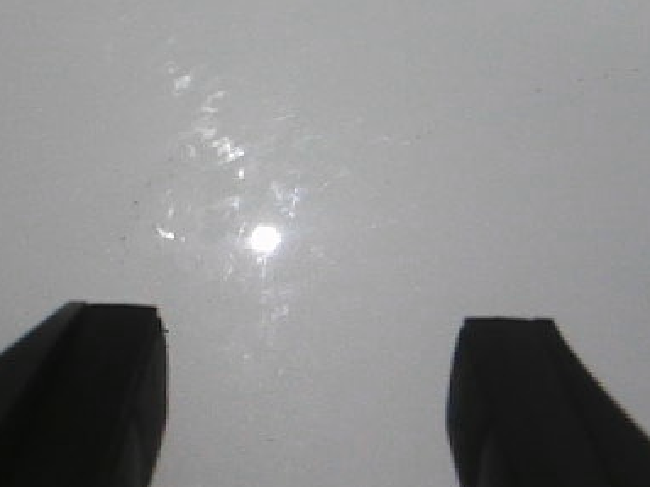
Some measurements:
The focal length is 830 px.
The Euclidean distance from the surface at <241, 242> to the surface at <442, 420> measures 12.2 cm.
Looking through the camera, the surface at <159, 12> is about 47.1 cm away.
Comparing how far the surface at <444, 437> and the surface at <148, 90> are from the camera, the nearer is the surface at <444, 437>.
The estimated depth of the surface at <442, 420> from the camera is 35.2 cm.
